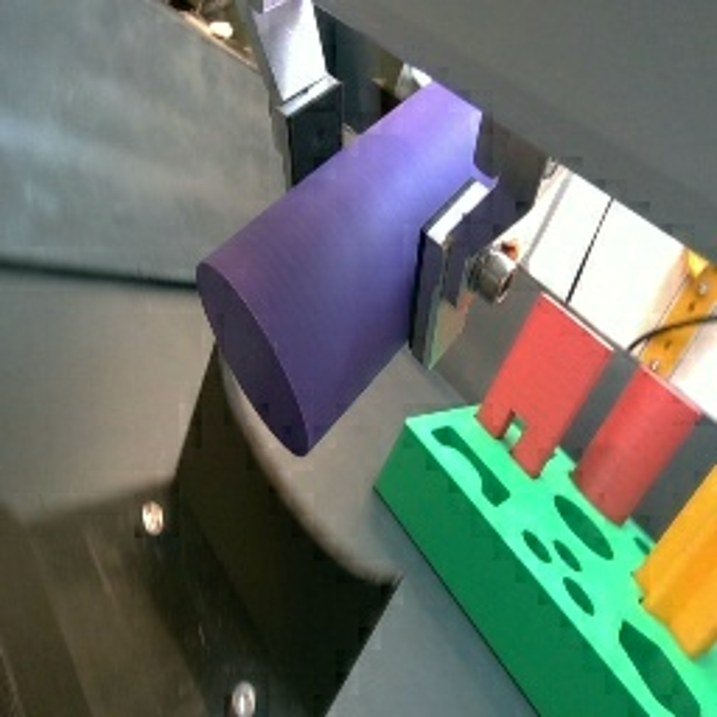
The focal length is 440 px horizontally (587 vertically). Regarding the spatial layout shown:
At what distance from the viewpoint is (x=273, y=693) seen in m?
0.18

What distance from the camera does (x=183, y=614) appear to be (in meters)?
0.18

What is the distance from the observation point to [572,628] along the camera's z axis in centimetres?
24.9

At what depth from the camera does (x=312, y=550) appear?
178 mm

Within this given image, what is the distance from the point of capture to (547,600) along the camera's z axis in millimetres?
257

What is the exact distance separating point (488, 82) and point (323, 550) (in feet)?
0.47

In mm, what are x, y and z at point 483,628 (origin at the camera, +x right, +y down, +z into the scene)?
(86, 131, 280)

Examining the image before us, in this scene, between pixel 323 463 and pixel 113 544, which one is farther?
pixel 323 463

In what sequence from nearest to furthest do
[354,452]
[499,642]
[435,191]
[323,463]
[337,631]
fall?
[435,191]
[337,631]
[499,642]
[323,463]
[354,452]

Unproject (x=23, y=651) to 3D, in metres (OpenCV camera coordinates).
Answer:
(-0.096, 0.065, 0.128)

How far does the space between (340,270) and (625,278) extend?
0.59m

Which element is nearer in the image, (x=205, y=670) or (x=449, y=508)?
(x=205, y=670)

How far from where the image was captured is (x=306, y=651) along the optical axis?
18.1 centimetres

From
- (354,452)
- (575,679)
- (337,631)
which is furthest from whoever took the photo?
(354,452)

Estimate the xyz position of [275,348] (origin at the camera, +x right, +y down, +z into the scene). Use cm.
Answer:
(-1.7, -0.2, 9.9)

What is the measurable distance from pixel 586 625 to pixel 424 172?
9.31 inches

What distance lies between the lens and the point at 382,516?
0.32m

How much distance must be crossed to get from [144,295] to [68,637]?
235 millimetres

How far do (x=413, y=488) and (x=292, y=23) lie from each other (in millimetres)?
245

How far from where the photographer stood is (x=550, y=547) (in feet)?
0.97

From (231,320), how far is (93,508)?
13.3cm

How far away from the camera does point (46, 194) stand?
30.7 cm

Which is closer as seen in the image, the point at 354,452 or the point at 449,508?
the point at 449,508
